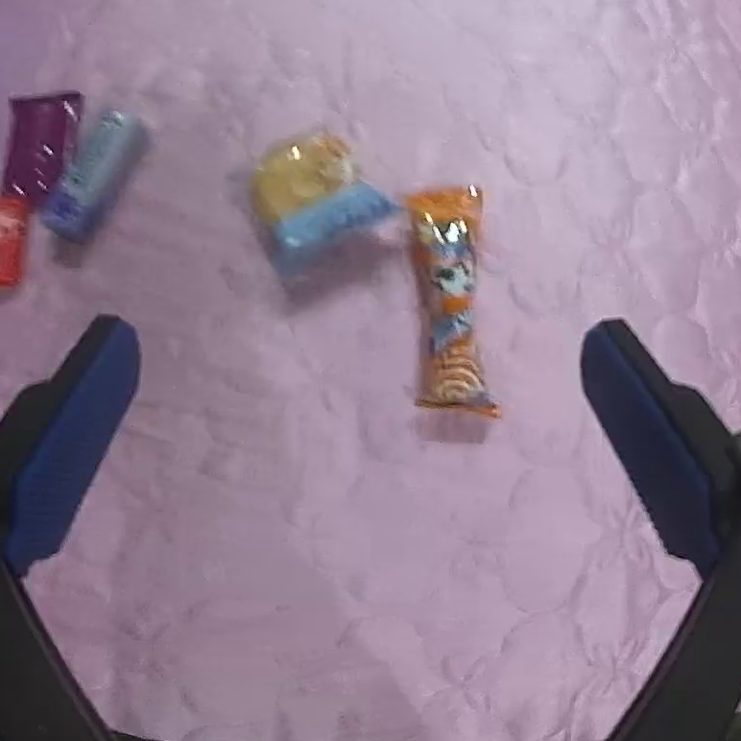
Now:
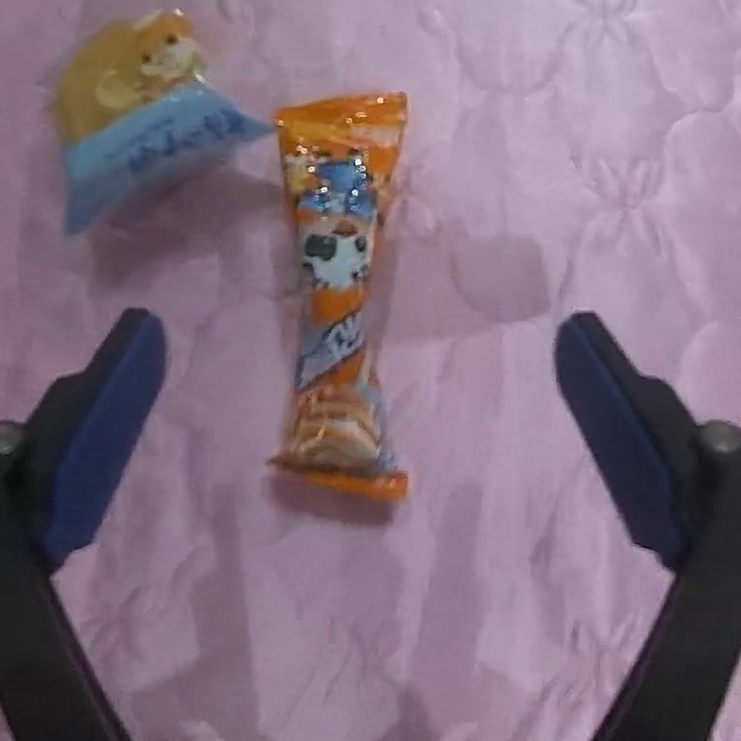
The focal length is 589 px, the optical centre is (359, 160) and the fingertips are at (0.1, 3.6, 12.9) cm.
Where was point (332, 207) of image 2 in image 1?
[448, 252]
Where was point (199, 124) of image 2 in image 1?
[365, 207]
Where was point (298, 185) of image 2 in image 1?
[427, 241]
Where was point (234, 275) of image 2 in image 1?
[381, 298]
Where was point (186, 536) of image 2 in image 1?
[356, 465]
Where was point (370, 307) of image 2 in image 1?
[466, 311]
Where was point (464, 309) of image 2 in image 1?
[518, 312]
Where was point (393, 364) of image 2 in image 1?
[481, 343]
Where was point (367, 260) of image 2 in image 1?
[471, 280]
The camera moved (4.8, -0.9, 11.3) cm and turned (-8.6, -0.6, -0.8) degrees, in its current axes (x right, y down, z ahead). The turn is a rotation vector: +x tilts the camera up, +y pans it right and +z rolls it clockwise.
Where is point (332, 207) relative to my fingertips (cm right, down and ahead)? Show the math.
In image 1: (448, 252)
Lens distortion: small
Without the rotation = (448, 252) rotated by (8.6, 0.6, 0.8) degrees = (453, 164)
Shift in x = 453 - 332 = 121 px
Pixels from centre = 453 - 359 = 94 px
Depth = (focal length * move right - pixels from centre * move ahead) / shift = (589 * 4.8 - 94 * 11.3) / 121 = (2827.2 - 1062.2) / 121 = 1765 / 121 = 14.6 cm
Right of the camera = (x - centre x) * depth / focal length = (332 - 359) * 14.6 / 589 = -0.7 cm
Down from the camera = (y - centre y) * depth / focal length = (207 - 160) * 14.6 / 589 = 1.2 cm
Offset = (right, down, depth) - fingertips = (-0.7, 1.2, 14.6) - (0.1, 3.6, 12.9) = (-0.8, -2.4, 1.7) cm
Would the fingertips close on that exact spot? no
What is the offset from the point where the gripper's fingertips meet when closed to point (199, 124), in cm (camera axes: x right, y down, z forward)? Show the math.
In image 1: (365, 207)
Lens distortion: small
Without the rotation = (365, 207) rotated by (8.6, 0.6, 0.8) degrees = (371, 119)
Shift in x = 371 - 199 = 172 px
Pixels from centre = 371 - 359 = 12 px
Depth = (focal length * move right - pixels from centre * move ahead) / shift = (589 * 4.8 - 12 * 11.3) / 172 = (2827.2 - 135.6) / 172 = 2691.6 / 172 = 15.6 cm
Right of the camera ≈ -4.4 cm
Down from the camera ≈ -1.0 cm
Offset = (right, down, depth) - fingertips = (-4.4, -1.0, 15.6) - (0.1, 3.6, 12.9) = (-4.5, -4.6, 2.7) cm
Would the fingertips close on that exact spot? no
